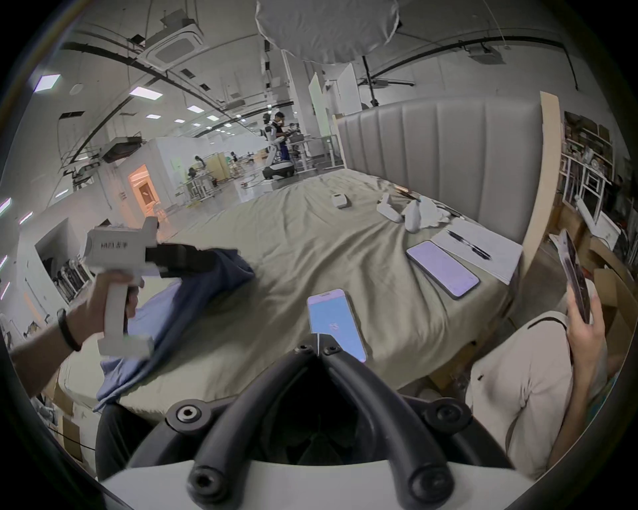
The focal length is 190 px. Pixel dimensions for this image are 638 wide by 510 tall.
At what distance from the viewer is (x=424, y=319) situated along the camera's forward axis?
25.7 centimetres

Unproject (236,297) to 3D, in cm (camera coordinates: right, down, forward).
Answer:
(-18.7, 9.6, 39.5)

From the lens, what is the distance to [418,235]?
1.416 ft

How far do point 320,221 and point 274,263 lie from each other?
217mm

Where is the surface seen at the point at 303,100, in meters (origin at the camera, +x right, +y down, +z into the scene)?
(-0.478, -4.722, 4.467)

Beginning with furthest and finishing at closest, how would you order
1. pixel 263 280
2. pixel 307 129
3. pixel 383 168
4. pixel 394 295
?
pixel 307 129 → pixel 383 168 → pixel 263 280 → pixel 394 295

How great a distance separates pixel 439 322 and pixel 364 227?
0.332 metres

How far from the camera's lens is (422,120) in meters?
0.438

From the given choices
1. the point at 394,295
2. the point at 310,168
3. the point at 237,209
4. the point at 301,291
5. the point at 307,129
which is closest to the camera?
the point at 394,295

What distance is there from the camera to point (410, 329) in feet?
0.821

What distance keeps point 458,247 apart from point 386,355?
296 millimetres

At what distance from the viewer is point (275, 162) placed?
3.831 metres

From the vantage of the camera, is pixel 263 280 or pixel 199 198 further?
pixel 199 198

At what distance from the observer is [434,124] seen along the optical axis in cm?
40.6

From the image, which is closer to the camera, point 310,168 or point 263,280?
point 263,280

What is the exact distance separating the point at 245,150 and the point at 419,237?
7.372 metres

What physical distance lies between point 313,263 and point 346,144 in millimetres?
905

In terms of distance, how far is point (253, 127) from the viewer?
5778 mm

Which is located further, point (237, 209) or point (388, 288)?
point (237, 209)

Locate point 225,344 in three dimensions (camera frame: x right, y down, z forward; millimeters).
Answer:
(-174, 164, 296)

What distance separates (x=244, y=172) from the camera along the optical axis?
6.047m

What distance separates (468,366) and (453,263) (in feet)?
1.534

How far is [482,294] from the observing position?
25.4 centimetres
